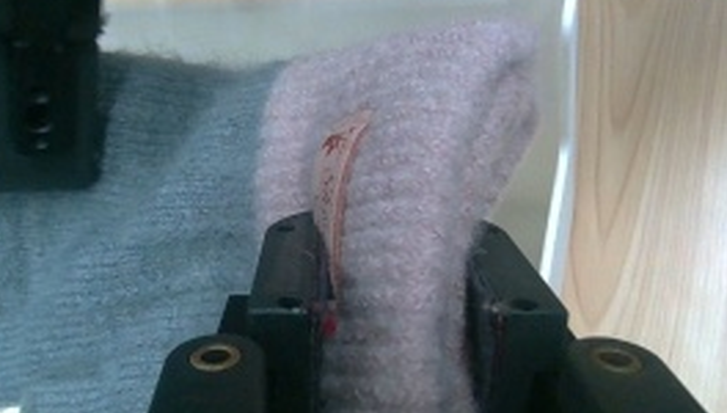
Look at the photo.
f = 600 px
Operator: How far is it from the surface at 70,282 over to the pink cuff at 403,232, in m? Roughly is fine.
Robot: Just about 0.09 m.
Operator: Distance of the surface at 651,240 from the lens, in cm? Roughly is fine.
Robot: 25 cm from the camera.
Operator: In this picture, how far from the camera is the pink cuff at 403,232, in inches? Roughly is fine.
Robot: I'd estimate 4 in.
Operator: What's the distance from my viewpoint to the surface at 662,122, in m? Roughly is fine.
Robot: The surface at 662,122 sits about 0.27 m away.
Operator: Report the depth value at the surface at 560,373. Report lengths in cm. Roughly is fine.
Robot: Looks like 7 cm.
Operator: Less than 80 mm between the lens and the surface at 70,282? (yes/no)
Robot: No.
